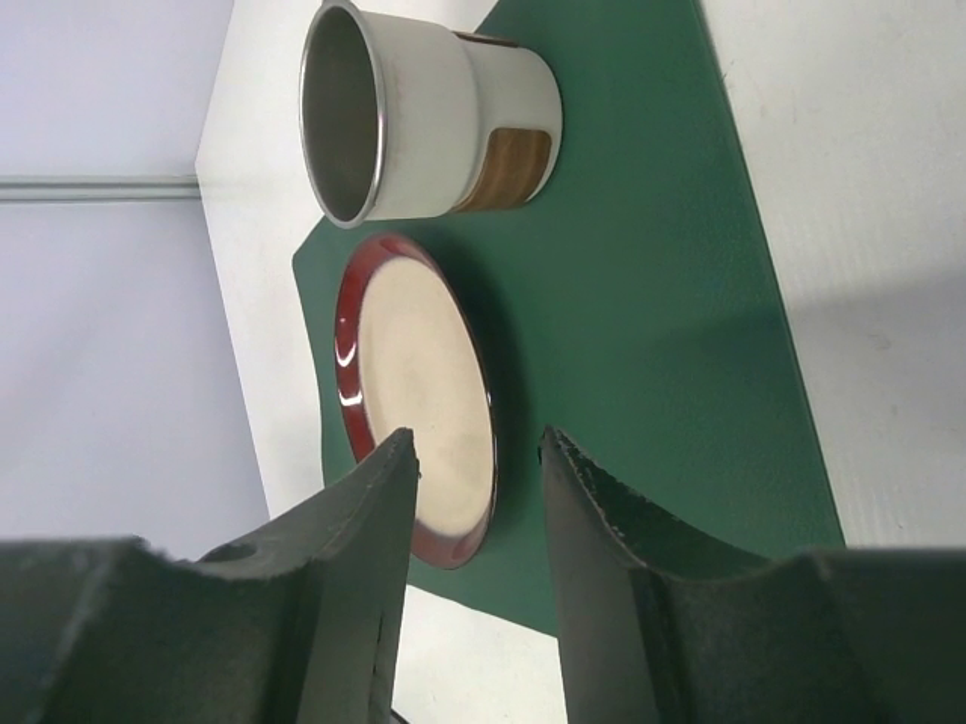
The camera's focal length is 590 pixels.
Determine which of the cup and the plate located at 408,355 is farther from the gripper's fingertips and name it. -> the plate
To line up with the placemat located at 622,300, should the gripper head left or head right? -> right
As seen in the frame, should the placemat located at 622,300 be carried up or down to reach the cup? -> up
